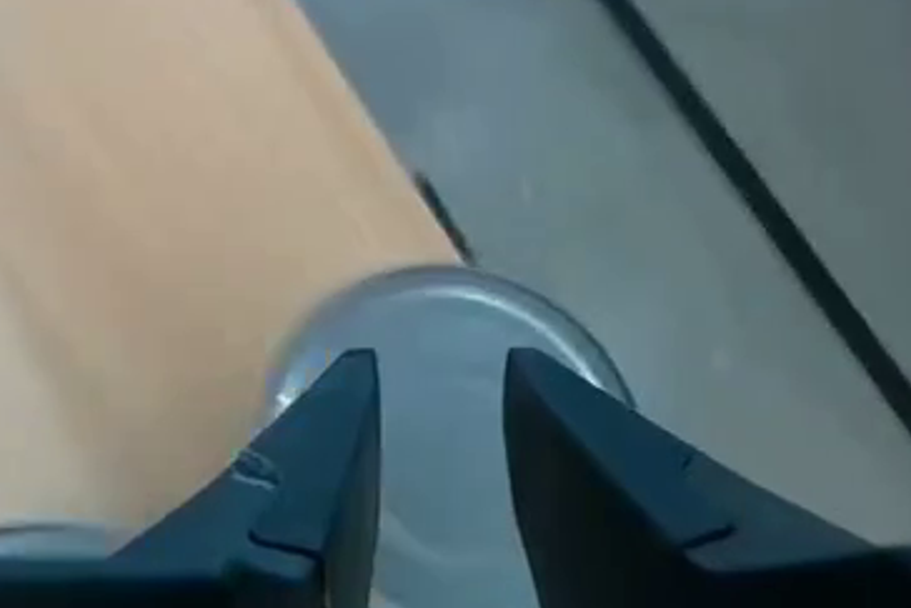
* **distance, fingertips to the flat-lidded grey tin located at <461, 569>:** 5.8 centimeters
